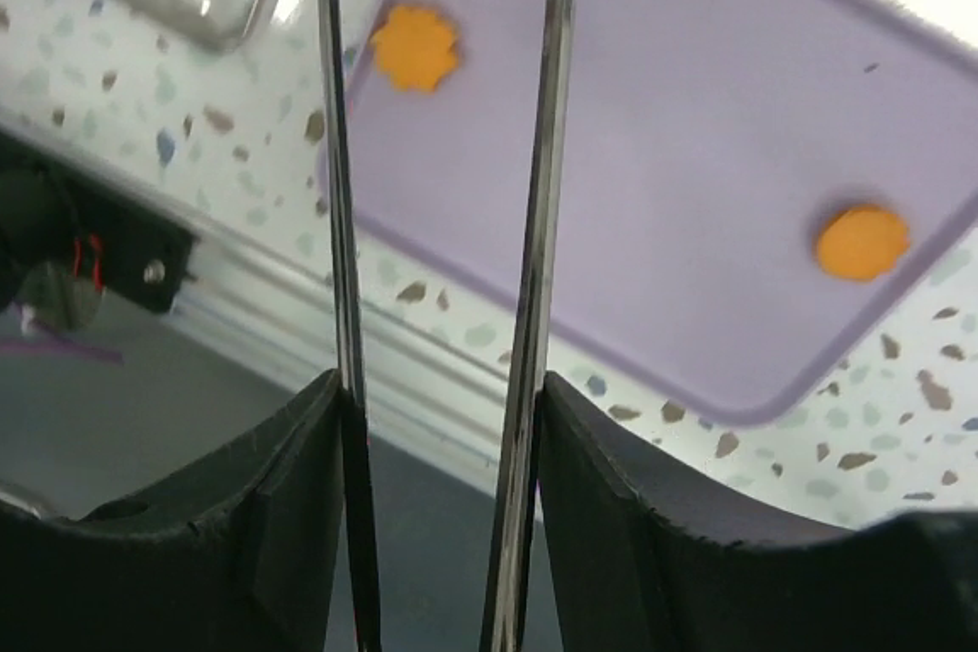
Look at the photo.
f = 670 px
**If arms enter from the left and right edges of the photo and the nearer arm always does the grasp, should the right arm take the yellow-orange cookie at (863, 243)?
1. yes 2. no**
1

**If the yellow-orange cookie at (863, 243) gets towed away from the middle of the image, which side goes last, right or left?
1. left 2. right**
1

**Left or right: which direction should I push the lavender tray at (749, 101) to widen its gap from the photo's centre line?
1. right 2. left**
1

